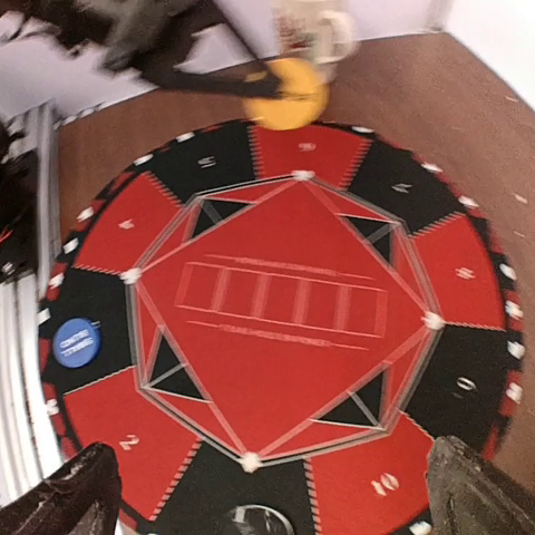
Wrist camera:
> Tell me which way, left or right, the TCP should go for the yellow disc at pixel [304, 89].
It's right for the yellow disc at pixel [304, 89].
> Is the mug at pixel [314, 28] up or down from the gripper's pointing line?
In the end effector's frame, the vertical direction toward the mug at pixel [314, 28] is up.
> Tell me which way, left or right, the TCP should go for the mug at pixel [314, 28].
It's right for the mug at pixel [314, 28].
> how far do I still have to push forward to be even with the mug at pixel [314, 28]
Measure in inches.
The mug at pixel [314, 28]: 16 in.
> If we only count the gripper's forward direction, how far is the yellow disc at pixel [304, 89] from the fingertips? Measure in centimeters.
That'd be 19 cm.
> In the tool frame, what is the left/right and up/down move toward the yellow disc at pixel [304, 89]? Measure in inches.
Shift 1 in to the right and 4 in up.
